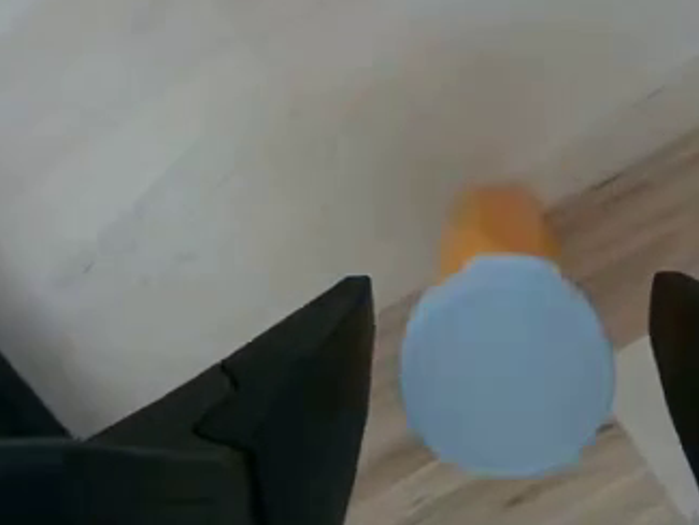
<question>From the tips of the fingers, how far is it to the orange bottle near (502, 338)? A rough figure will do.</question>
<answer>0.03 m</answer>
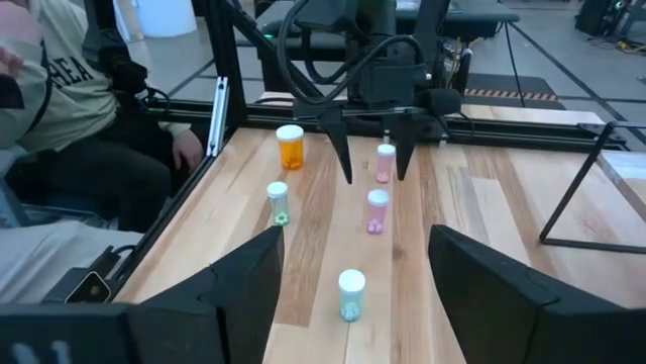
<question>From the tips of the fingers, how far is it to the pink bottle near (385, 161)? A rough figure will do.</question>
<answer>0.42 m</answer>
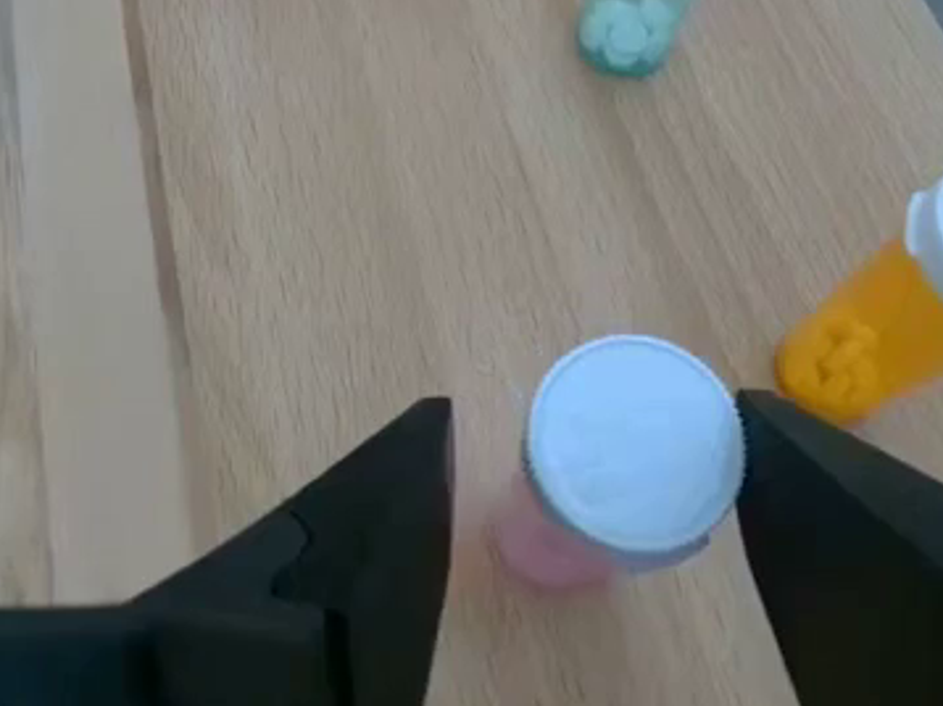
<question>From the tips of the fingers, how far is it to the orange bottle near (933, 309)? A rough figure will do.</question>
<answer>0.06 m</answer>
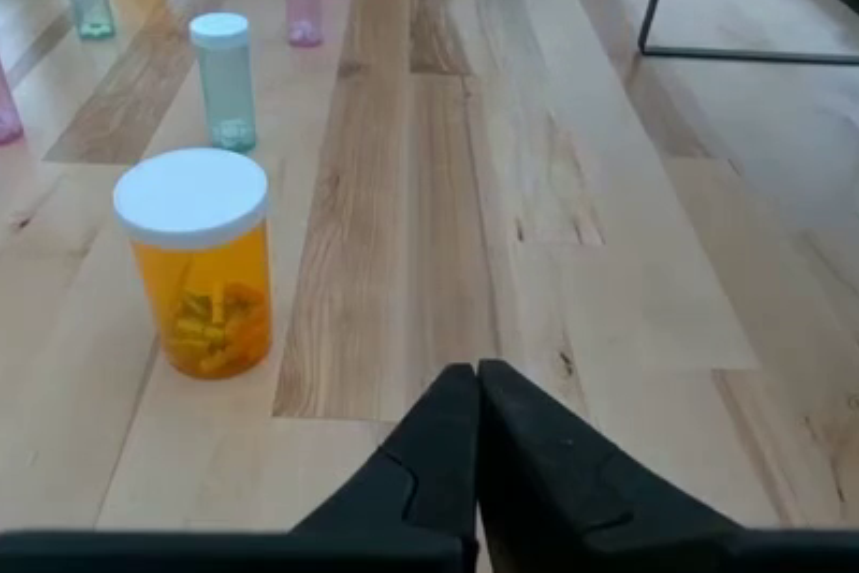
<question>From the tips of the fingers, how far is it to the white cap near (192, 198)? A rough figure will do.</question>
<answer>0.13 m</answer>
